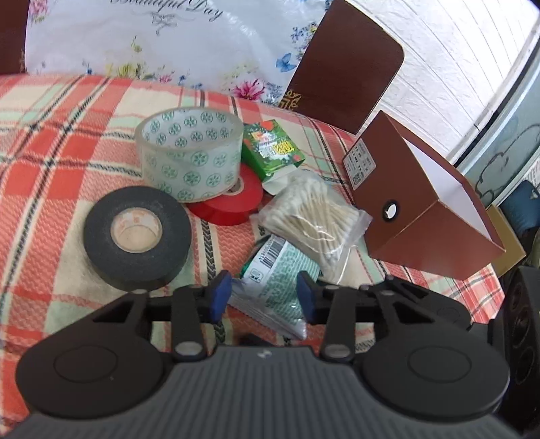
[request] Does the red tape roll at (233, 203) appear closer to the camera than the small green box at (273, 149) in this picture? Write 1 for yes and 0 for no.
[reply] 1
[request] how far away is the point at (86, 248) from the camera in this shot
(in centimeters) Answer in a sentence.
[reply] The point at (86, 248) sits 12.5 cm from the camera.
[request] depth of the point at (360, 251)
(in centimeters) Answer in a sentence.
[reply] The z-distance from the camera to the point at (360, 251) is 25.7 cm.
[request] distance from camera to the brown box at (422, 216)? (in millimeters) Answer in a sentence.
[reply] Along the camera's viewing axis, the brown box at (422, 216) is 203 mm out.
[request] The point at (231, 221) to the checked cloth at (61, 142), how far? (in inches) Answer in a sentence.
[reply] The actual distance between the point at (231, 221) and the checked cloth at (61, 142) is close to 7.1 in.
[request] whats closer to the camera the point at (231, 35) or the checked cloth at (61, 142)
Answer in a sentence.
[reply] In this photo, of the point at (231, 35) and the checked cloth at (61, 142), the one closer to the camera is the checked cloth at (61, 142).
